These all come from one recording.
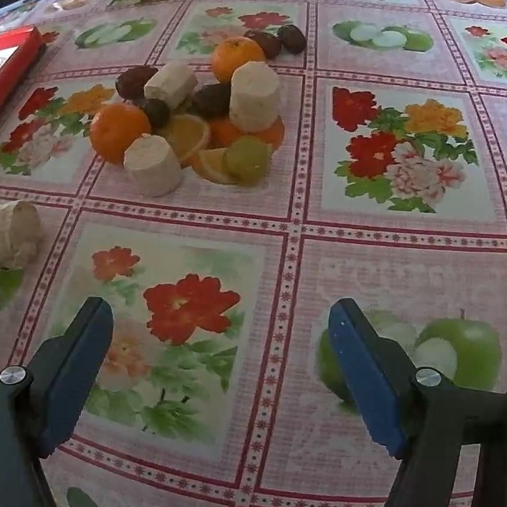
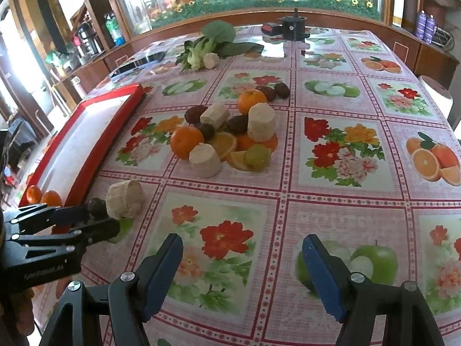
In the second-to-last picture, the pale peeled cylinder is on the left.
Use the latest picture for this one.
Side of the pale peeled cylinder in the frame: left.
